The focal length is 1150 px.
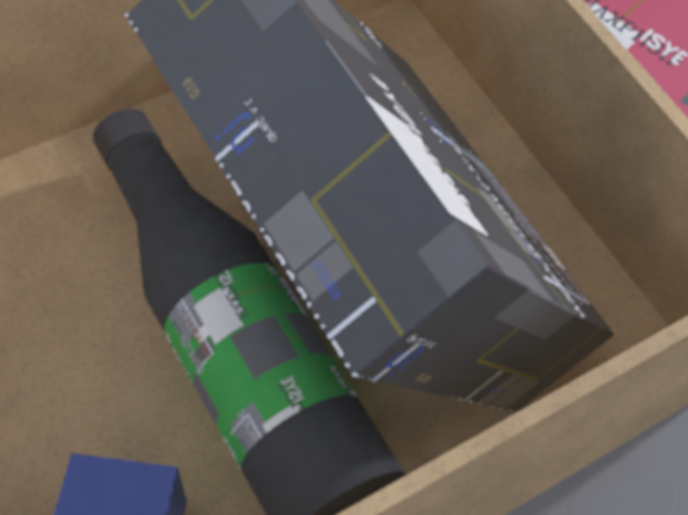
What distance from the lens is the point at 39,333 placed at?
56.7 cm

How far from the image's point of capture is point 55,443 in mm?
538

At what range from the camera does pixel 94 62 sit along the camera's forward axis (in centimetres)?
59.4

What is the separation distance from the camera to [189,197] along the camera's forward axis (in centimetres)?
55.1

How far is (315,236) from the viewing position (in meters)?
0.417

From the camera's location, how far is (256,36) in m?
0.446

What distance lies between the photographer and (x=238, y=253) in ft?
1.724

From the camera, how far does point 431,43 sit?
26.28 inches

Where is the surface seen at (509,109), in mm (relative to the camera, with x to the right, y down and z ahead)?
(92, -82, 632)

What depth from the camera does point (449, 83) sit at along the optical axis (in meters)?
0.653
